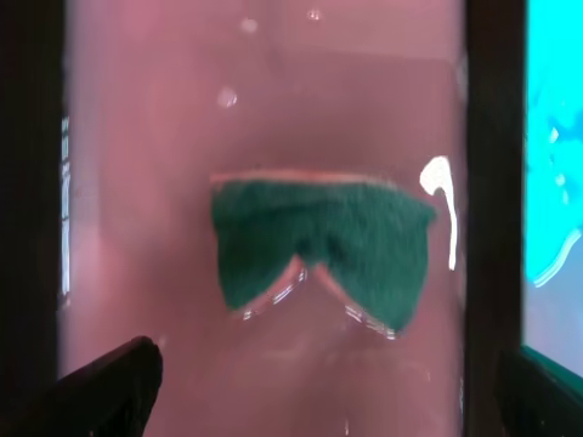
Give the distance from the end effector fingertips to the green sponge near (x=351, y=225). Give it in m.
I estimate 0.077 m.
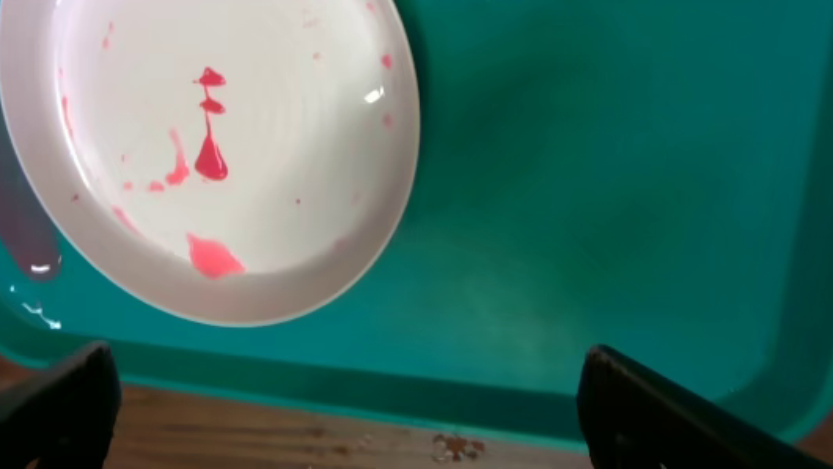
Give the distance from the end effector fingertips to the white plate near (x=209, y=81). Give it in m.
I estimate 0.151 m.
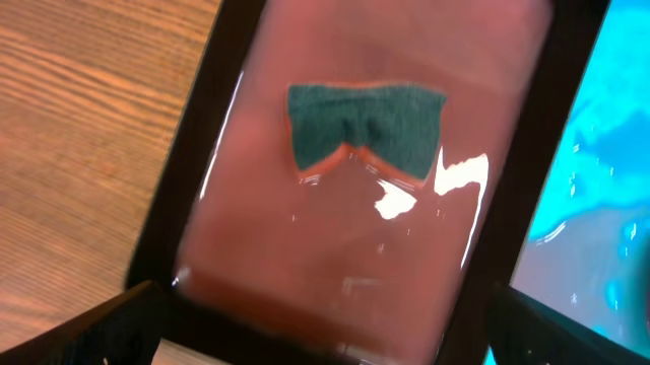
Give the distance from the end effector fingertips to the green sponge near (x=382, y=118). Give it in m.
I estimate 0.111 m.
